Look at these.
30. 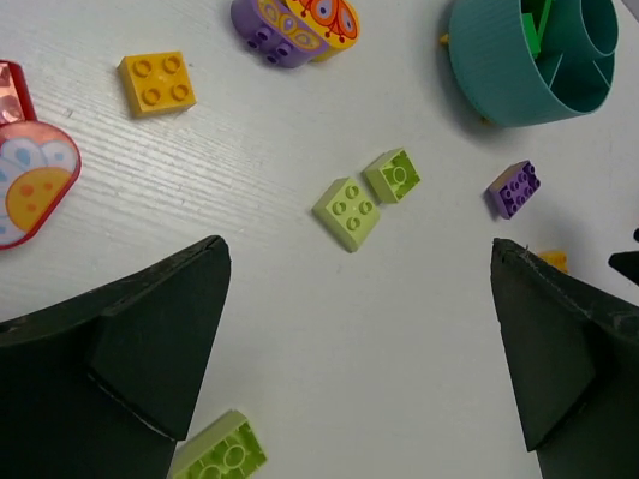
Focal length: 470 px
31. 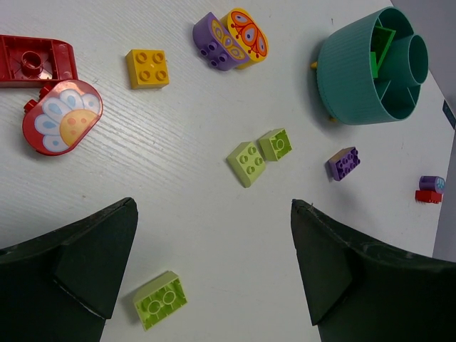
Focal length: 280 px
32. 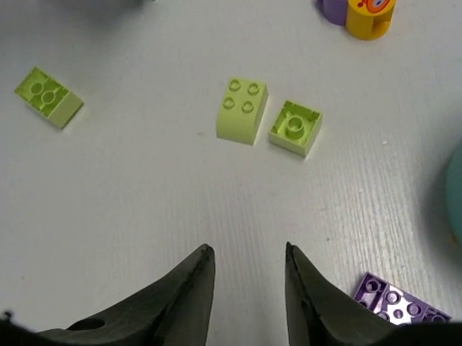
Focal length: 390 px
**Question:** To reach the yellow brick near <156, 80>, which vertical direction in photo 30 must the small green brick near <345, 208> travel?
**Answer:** Up.

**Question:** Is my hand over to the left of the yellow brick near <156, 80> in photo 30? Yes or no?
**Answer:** No.

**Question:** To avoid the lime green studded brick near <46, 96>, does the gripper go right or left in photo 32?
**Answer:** Right.

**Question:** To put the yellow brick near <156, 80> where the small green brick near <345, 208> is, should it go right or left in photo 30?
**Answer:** Right.

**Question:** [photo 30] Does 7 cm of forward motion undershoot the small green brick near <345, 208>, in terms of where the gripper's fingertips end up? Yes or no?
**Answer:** Yes.

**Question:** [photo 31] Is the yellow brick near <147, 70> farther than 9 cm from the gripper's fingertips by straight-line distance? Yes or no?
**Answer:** Yes.

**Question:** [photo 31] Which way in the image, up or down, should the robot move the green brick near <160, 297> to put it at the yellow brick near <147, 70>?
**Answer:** Up.

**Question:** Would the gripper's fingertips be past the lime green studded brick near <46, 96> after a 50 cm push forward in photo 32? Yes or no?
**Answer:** Yes.

